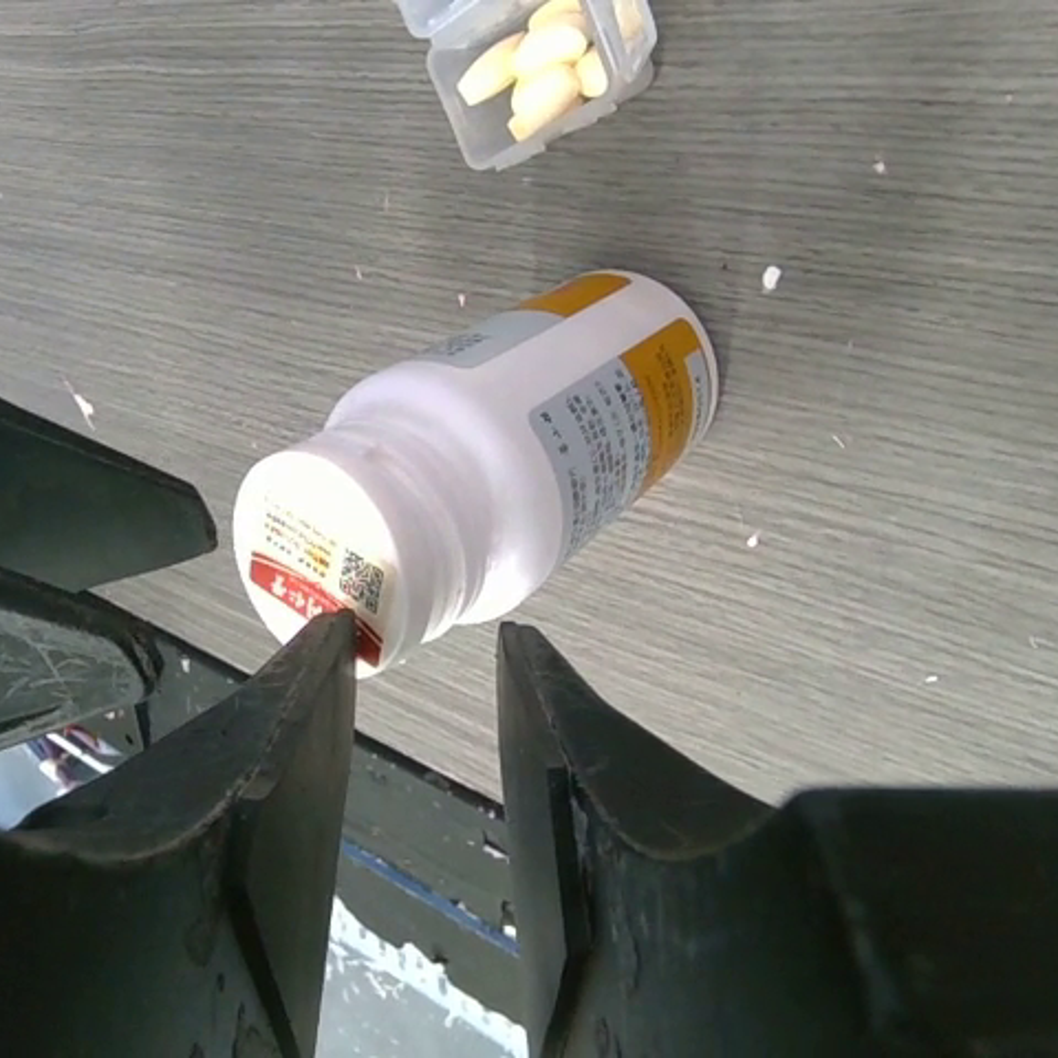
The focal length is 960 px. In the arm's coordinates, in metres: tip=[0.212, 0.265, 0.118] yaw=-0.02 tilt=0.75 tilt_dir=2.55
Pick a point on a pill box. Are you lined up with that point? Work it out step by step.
Pill box: pixel (499, 153)
Going straight down, the gripper lands at: (423, 636)
Error right in the image: about -0.046 m, after correcting for the viewing angle (in raw pixels, the point is right of the landing spot)
Error up in the image: about 0.060 m
Image right, in the arm's axes = (cos(yaw), sin(yaw)) = (cos(-0.02), sin(-0.02)) = (1.000, -0.020)
Image up, in the arm's axes = (-sin(yaw), cos(yaw)) = (0.020, 1.000)
Move = error right * image right + error up * image up = -0.046 * (1.000, -0.020) + 0.060 * (0.020, 1.000) = (-0.045, 0.061) m
Target = tip + move = (0.212, 0.265) + (-0.045, 0.061) = (0.167, 0.326) m
Length of the move = sqrt((-0.045)^2 + 0.061^2) = 0.076 m
Lined up (within 0.02 m)? 0.076 >= 0.02, so no
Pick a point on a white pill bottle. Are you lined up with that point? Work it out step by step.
White pill bottle: pixel (488, 450)
Going straight down, the gripper lands at: (423, 636)
Error right in the image: about -0.003 m
Error up in the image: about 0.024 m
Image right, in the arm's axes = (cos(yaw), sin(yaw)) = (cos(-0.02), sin(-0.02)) = (1.000, -0.020)
Image up, in the arm's axes = (-sin(yaw), cos(yaw)) = (0.020, 1.000)
Move = error right * image right + error up * image up = -0.003 * (1.000, -0.020) + 0.024 * (0.020, 1.000) = (-0.003, 0.024) m
Target = tip + move = (0.212, 0.265) + (-0.003, 0.024) = (0.209, 0.289) m
Length of the move = sqrt((-0.003)^2 + 0.024^2) = 0.024 m
Lined up (within 0.02 m)? 0.024 >= 0.02, so no
